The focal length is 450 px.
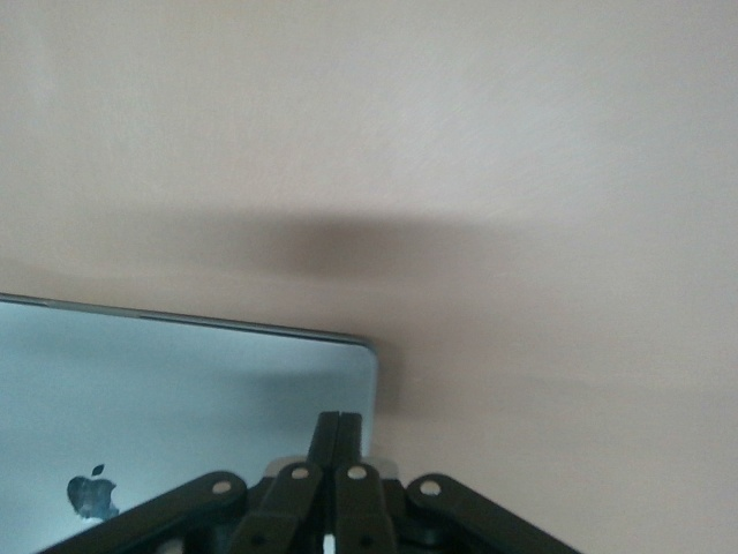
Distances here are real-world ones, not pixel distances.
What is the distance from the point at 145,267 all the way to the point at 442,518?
0.651ft

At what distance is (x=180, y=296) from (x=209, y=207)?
50 millimetres

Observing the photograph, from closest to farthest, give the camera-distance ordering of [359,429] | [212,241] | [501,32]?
1. [359,429]
2. [501,32]
3. [212,241]

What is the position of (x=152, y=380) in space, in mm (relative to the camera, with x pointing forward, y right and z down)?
(236, -117, 54)

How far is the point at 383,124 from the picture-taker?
0.695 ft

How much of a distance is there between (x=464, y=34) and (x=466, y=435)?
0.654 feet

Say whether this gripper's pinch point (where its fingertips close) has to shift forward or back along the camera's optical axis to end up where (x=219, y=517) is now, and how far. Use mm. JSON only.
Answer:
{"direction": "back", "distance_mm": 61}

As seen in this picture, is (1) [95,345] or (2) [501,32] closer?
(2) [501,32]

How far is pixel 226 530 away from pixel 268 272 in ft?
0.46

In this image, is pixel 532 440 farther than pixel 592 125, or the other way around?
pixel 532 440

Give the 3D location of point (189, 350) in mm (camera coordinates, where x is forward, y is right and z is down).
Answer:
(231, -95, 37)

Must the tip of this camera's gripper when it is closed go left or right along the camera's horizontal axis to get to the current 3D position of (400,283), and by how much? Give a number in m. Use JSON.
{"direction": "right", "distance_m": 0.025}

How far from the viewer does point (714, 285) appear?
0.22m

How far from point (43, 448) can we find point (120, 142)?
6.96 inches

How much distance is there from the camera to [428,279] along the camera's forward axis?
0.22 metres

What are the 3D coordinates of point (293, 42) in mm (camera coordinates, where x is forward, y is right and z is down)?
(208, -37, -111)

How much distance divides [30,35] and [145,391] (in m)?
0.18

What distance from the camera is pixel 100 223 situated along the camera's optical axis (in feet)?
0.75

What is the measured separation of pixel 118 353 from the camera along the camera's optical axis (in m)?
0.23

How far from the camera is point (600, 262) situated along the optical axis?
21.7cm

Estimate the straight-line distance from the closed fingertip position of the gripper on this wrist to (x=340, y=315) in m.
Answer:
0.08

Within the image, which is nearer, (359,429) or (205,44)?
(359,429)

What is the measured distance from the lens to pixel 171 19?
209 millimetres

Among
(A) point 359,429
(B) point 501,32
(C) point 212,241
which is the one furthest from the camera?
(C) point 212,241

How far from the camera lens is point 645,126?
20.5 cm

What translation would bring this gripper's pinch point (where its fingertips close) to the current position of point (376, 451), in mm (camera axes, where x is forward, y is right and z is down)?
(80, 13, 35)

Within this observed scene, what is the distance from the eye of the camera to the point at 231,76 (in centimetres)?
21.2
